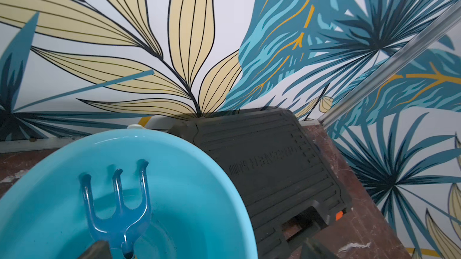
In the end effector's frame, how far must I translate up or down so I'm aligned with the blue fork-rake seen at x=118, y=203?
88 mm down.

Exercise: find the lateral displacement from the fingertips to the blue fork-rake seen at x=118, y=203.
103 mm to the left.

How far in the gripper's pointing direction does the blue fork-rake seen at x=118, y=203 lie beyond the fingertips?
115 mm.

